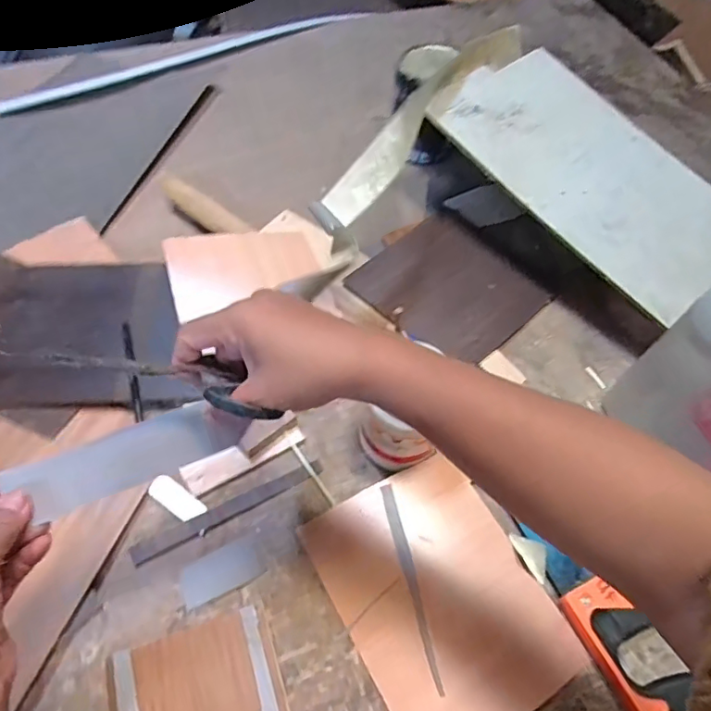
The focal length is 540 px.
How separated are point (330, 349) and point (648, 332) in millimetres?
454

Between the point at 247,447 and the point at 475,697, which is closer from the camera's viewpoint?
the point at 475,697

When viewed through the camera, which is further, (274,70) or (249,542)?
(274,70)

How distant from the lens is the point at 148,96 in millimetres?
858

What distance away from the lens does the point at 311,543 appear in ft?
1.653

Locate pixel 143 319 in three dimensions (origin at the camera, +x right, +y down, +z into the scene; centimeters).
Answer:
(-23.5, -3.9, 59.6)

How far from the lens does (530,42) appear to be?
3.706 feet

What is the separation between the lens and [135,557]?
1.598ft

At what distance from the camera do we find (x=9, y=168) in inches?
29.86

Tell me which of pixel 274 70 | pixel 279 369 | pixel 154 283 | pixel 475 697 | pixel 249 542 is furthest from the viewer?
pixel 274 70

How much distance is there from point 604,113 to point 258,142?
0.510 metres

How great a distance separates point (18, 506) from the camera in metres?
0.325

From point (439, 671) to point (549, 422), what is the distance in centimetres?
28.4

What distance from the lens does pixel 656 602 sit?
10.58 inches

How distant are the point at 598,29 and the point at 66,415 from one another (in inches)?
46.44

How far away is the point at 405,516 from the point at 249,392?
25.3 centimetres

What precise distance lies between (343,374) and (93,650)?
34.3cm

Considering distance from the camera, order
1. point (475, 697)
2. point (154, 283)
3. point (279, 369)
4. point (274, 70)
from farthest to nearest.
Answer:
1. point (274, 70)
2. point (154, 283)
3. point (475, 697)
4. point (279, 369)

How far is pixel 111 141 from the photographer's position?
804 mm

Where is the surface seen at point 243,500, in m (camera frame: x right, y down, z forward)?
(-0.108, 0.140, 0.520)

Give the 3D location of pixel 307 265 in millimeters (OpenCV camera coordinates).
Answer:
(-59, -111, 664)

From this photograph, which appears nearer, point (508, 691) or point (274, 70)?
point (508, 691)

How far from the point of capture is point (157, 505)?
51.4 cm
